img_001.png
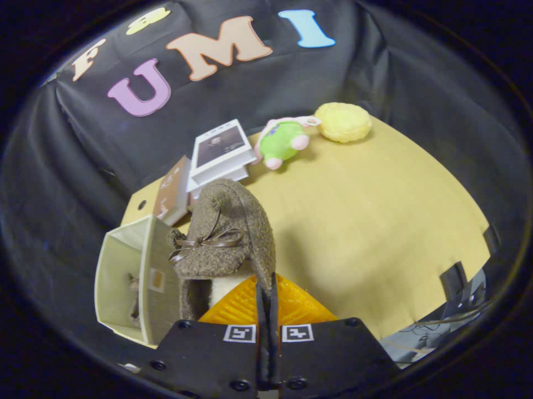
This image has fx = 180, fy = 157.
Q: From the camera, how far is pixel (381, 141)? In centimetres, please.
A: Around 44cm.
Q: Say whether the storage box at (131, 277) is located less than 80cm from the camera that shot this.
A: Yep.
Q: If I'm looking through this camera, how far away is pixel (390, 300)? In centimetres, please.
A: Around 22cm.
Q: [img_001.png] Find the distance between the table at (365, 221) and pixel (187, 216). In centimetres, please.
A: Around 47cm.
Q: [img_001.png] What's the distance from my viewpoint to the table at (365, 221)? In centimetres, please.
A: Around 33cm.
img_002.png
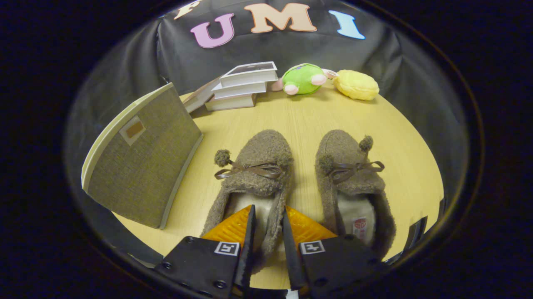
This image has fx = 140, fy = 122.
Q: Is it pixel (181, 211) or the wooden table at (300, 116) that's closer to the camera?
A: Pixel (181, 211).
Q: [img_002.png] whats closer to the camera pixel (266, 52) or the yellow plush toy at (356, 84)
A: The yellow plush toy at (356, 84).
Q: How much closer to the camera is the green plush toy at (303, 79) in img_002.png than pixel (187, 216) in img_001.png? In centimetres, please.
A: 17cm.
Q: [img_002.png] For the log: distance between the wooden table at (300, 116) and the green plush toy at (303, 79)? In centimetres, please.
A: Around 15cm.
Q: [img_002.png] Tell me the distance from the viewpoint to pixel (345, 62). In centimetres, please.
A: Around 50cm.
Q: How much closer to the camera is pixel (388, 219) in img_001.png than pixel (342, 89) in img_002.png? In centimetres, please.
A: 6cm.
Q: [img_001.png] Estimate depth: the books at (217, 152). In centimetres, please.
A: Around 46cm.
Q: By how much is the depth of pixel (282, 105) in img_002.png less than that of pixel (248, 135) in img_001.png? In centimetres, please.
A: 37cm.
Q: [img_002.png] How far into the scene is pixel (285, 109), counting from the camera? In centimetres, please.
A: Around 36cm.
